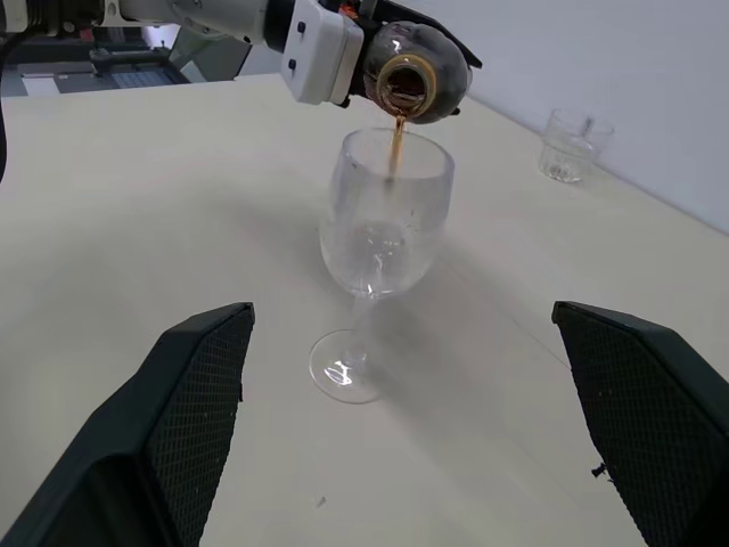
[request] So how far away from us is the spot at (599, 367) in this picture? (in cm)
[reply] About 8.5cm from the camera.
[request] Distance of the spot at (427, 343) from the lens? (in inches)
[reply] About 14.6in from the camera.
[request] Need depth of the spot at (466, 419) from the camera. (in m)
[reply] The spot at (466, 419) sits about 0.322m away.
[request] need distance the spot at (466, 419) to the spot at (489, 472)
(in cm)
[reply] My estimate is 3.9cm.
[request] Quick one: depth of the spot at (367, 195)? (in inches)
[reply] 8.3in.
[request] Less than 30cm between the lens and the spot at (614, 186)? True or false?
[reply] False
